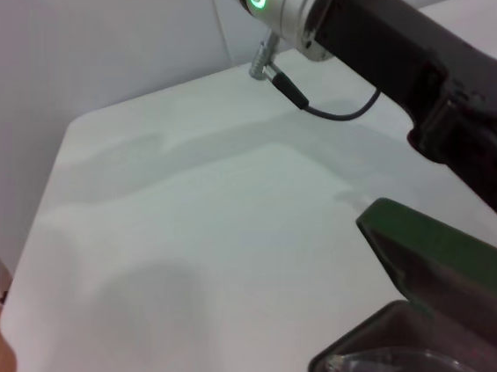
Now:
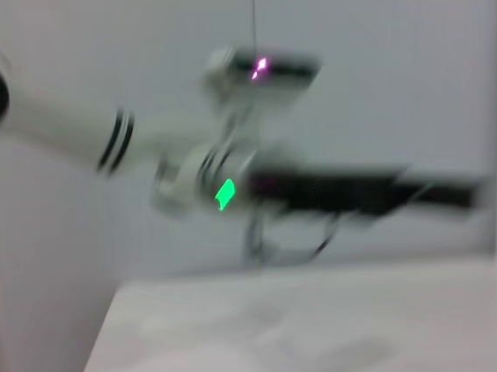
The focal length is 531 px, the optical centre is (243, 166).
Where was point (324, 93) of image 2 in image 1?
out of view
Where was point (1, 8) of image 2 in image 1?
out of view
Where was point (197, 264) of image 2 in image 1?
[153, 80]
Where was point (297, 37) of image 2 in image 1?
out of view
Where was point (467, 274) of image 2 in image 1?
[468, 15]
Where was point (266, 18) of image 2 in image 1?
out of view
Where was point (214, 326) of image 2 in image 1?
[181, 140]
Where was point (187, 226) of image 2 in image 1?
[127, 37]
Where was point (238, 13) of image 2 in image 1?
out of view
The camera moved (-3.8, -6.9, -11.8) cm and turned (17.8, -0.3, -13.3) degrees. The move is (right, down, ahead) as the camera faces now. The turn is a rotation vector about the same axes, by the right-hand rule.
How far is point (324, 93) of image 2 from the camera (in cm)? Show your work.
In image 1: out of view, so can't triangulate
Estimated depth: about 76.3 cm
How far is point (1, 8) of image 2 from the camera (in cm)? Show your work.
In image 1: out of view, so can't triangulate
Estimated depth: about 69.1 cm
